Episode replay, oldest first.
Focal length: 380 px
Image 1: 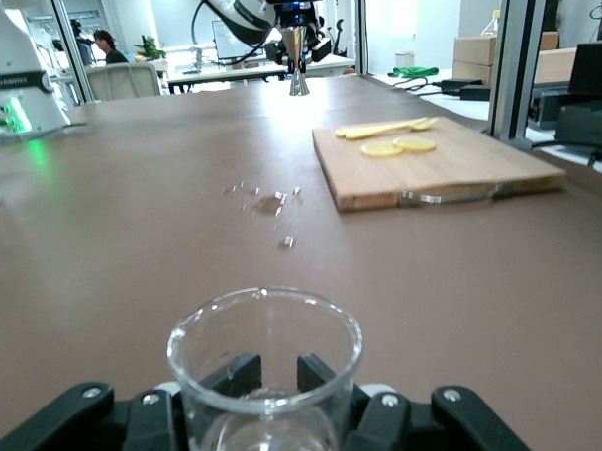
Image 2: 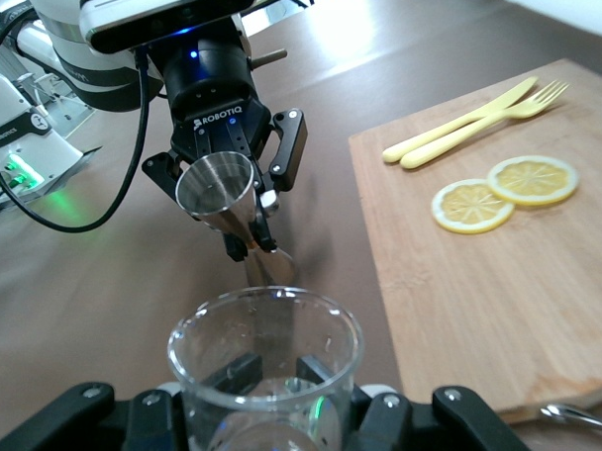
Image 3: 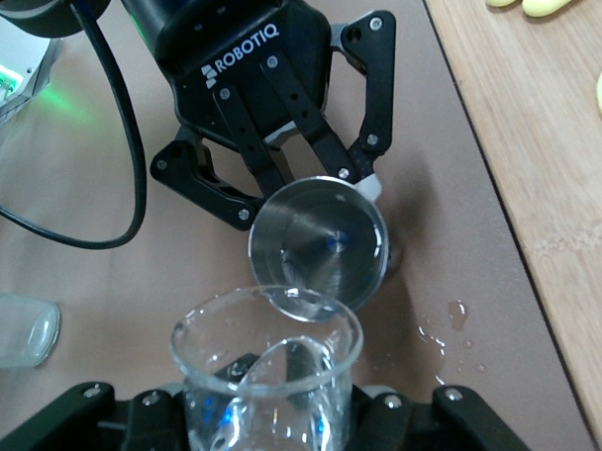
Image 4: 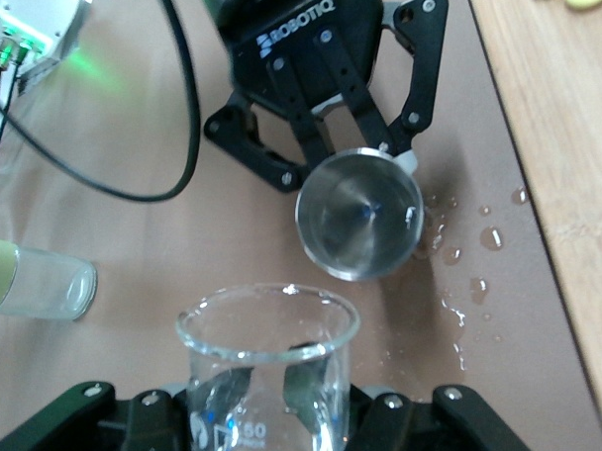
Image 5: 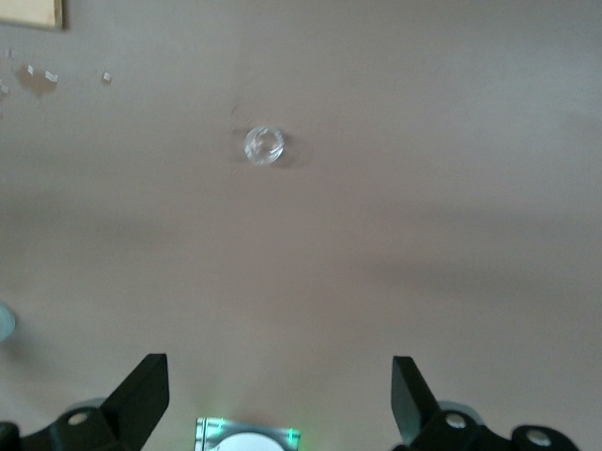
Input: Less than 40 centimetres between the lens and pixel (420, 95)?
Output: no
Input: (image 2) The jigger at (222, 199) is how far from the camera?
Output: 21.2 centimetres
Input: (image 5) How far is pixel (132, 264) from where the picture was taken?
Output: 62.6 centimetres
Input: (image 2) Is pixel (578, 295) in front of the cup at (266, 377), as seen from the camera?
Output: no
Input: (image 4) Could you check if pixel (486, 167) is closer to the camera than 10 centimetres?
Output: no
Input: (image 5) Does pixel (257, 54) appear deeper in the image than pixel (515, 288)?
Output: no
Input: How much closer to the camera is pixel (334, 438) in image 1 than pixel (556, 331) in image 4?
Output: 10.3 centimetres
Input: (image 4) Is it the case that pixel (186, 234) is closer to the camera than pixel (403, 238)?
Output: no
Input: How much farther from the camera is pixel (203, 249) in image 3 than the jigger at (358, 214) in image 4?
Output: 15.9 centimetres
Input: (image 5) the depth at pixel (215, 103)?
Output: 54.4 centimetres
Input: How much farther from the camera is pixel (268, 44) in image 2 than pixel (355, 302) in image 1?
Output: 85.5 centimetres
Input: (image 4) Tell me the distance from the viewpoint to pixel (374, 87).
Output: 30.4 centimetres
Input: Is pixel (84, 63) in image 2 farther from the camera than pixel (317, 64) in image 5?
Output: no
